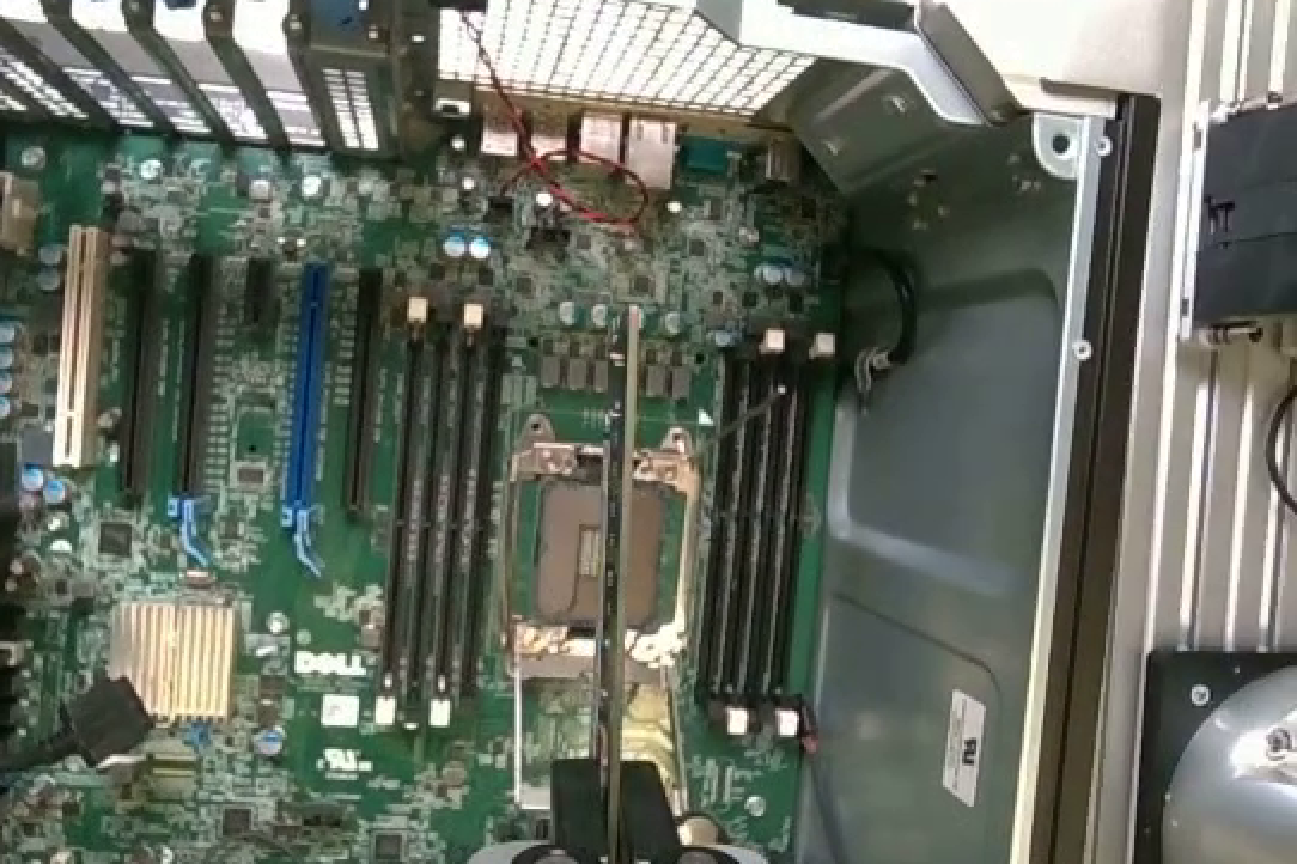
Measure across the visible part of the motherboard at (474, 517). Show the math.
Actual span ≈ 29.9 cm
Edges: (46, 514), (821, 520)
Apparent span = √((821 − 46)² + (520 − 514)²) = 775 px
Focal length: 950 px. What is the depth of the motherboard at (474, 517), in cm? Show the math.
Distance from the camera = focal length × actual span / apparent span = 950 × 29.9 / 775 = 36.7 cm
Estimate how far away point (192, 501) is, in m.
0.34
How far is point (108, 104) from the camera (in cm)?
31.5
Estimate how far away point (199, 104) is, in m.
0.31
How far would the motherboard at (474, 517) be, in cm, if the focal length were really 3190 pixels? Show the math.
Distance from the camera = focal length × actual span / apparent span = 3190 × 29.9 / 775 = 123.1 cm
